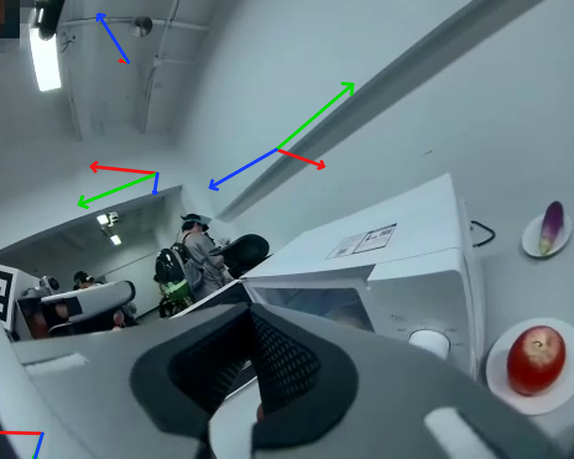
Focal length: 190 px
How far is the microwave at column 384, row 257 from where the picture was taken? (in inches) 7.2in
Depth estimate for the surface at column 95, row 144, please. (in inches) 61.0in
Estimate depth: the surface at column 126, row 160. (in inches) 72.4in
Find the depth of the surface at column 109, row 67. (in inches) 38.4in
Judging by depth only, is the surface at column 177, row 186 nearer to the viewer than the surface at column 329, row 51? nope
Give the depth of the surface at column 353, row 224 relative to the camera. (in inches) 14.7in
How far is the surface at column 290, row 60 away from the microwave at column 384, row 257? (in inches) 56.2in
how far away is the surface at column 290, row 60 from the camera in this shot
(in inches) 39.0in
